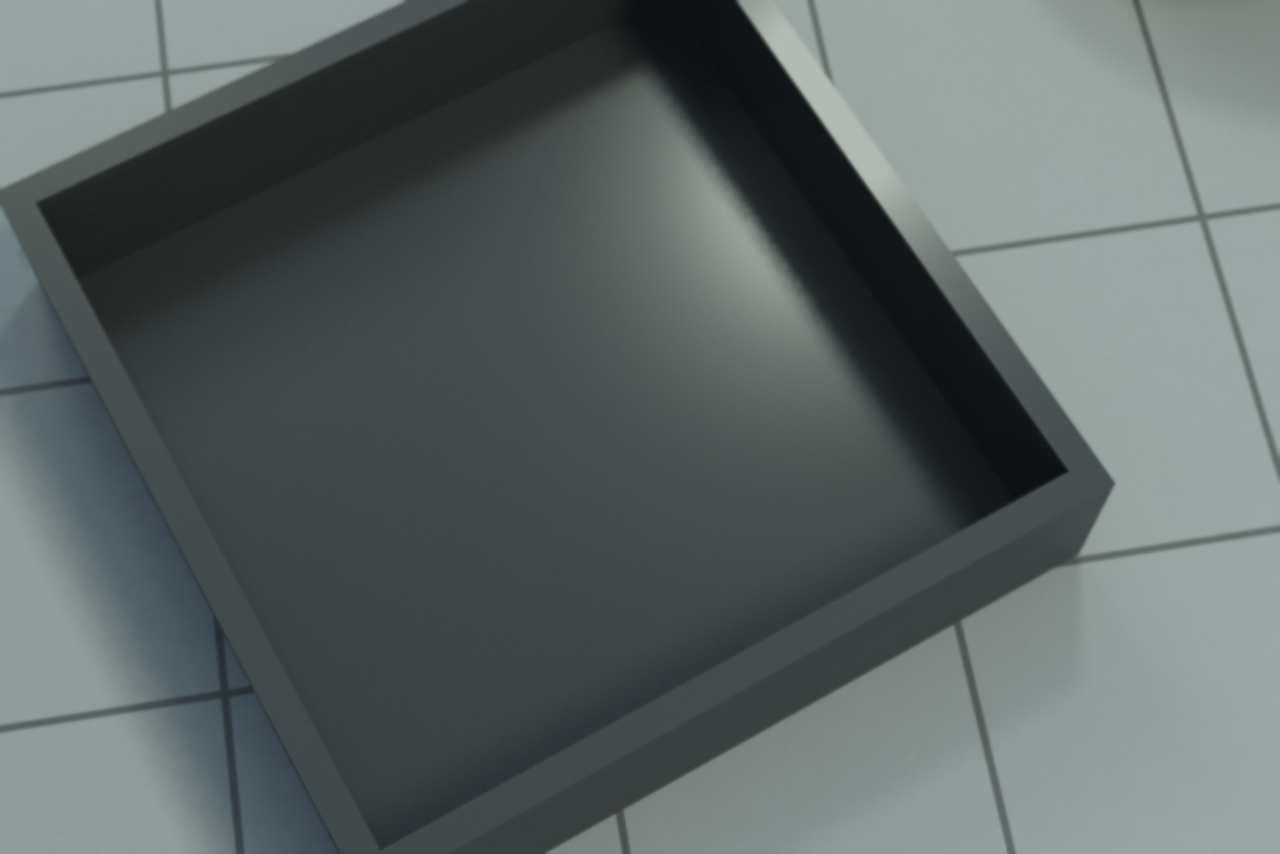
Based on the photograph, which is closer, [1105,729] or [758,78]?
[1105,729]

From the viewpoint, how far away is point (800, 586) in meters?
0.346

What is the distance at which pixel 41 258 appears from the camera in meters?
0.339

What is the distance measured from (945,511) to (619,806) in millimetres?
68

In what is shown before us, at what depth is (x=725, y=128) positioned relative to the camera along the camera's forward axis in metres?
0.379

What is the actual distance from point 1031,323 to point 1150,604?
5.0cm

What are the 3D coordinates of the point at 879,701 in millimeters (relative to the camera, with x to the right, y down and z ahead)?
(36, 41, 342)

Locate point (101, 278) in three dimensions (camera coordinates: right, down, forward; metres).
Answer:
(-0.087, -0.024, 0.367)

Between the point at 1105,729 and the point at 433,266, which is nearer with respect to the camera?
the point at 1105,729

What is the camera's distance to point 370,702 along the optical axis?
0.338 m

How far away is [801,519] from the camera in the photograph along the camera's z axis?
351mm

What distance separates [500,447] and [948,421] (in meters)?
0.070

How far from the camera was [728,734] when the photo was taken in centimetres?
33.0

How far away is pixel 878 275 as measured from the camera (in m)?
0.360

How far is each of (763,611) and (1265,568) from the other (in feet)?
0.257

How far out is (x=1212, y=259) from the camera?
0.373m

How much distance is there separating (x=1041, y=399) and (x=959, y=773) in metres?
0.057

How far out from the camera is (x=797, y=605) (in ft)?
1.132

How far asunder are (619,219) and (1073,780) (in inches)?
4.53

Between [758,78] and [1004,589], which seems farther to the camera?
[758,78]

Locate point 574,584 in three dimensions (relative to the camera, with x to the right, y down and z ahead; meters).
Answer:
(-0.010, 0.024, 0.346)
